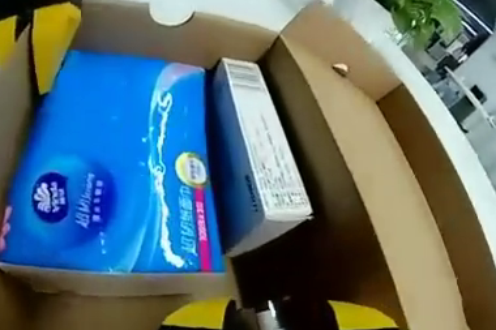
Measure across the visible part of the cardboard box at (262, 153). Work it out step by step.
Actual size ≈ 4.0 cm
Edges: (217, 158), (290, 151)
Apparent size = sqrt((290 - 217)^2 + (158 - 151)^2) = 73 px
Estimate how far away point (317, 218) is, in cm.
13.5
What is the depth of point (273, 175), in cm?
13.4
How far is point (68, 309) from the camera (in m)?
0.10
